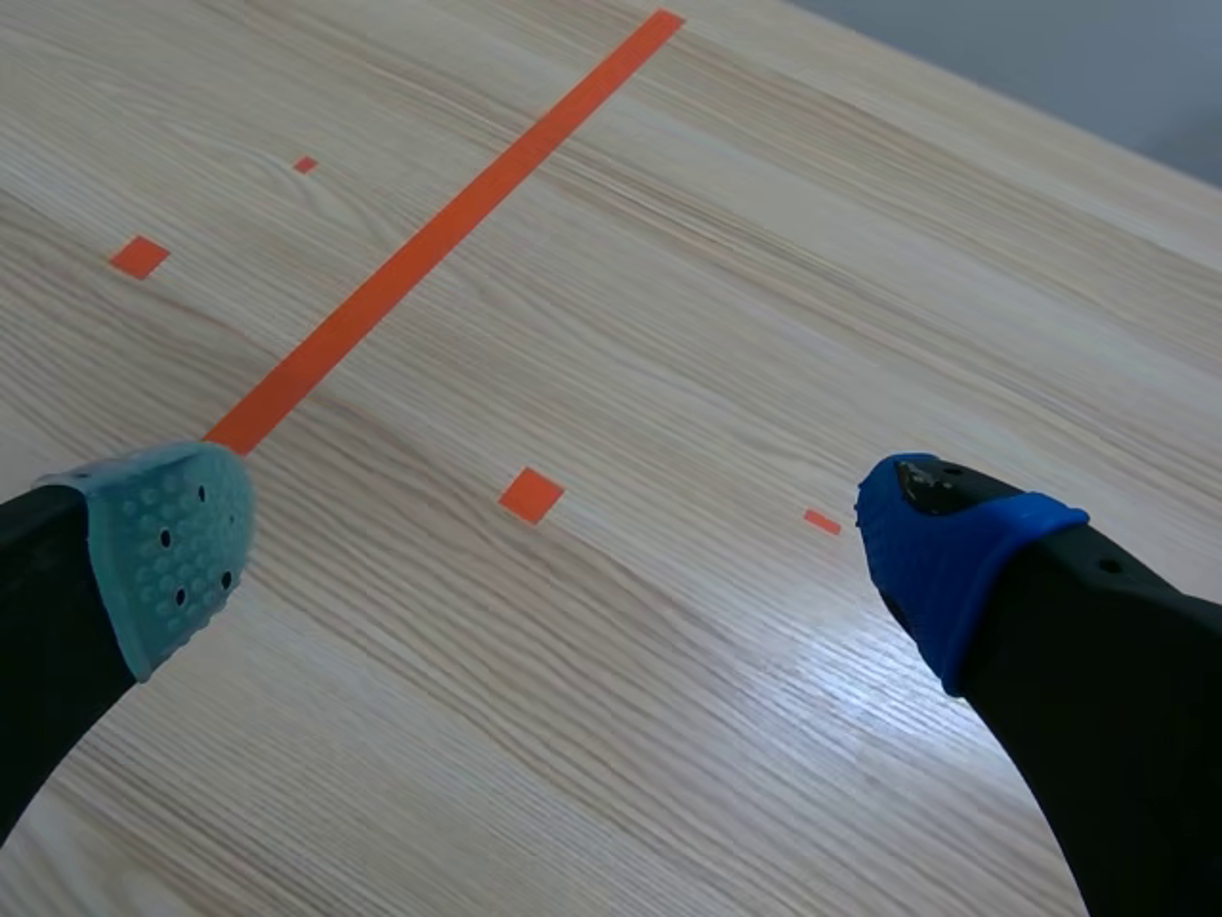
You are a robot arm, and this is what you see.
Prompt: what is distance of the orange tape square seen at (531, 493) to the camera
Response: 0.31 m

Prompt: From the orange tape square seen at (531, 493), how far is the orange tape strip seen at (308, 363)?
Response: 0.12 m

